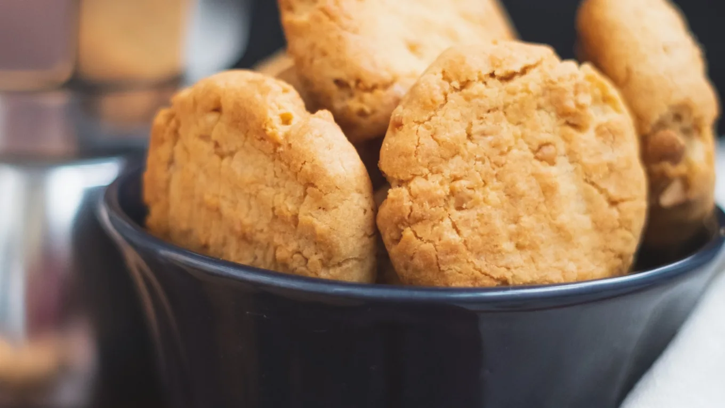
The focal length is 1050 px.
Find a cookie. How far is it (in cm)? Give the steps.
Pixel: (509, 172)
Opposite edges: (384, 172), (642, 170)
Span in the image = sqrt((642 - 384)^2 + (172 - 170)^2) = 258 px
Physical span: about 5.6 cm
Distance = focal length * physical span / span in the image = 1050 * 5.6 / 258 = 22.8 cm
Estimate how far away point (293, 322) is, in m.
0.218
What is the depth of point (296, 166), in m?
0.225
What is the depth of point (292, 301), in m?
0.214
